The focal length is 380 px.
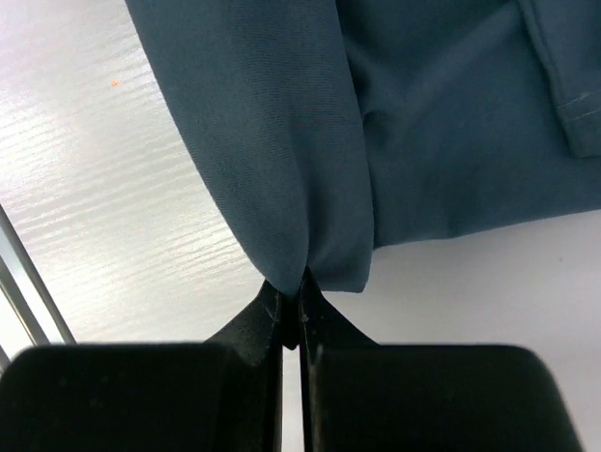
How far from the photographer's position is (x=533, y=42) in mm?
141

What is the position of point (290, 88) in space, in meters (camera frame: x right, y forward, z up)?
(-0.003, 0.120, 0.044)

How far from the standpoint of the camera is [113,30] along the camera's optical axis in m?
0.16

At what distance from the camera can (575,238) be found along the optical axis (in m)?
0.16

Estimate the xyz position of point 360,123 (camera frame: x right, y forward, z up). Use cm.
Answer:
(2.2, 14.1, 3.8)

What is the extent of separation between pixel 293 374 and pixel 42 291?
13.9 centimetres

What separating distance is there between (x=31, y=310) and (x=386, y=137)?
201mm

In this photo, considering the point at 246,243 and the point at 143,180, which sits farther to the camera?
the point at 143,180

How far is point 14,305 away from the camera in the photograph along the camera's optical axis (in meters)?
0.20

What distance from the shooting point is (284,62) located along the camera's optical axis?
0.12m

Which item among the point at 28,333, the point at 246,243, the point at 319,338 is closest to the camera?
the point at 319,338

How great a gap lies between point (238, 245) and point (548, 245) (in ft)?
0.46

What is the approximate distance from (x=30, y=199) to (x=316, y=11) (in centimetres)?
16.0

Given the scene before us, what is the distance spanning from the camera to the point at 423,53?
14.6cm

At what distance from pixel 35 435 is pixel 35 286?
0.20 m

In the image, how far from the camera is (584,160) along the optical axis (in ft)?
0.49

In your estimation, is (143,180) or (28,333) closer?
(143,180)

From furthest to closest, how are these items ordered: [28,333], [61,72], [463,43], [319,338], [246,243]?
[28,333] > [61,72] > [463,43] > [246,243] > [319,338]

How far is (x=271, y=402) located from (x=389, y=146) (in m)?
0.12

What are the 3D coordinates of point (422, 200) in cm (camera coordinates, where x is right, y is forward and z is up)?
(5.2, 16.1, 1.1)

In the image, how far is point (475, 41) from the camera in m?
0.14

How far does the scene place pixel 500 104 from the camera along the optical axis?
5.89 inches

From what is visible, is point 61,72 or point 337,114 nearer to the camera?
point 337,114
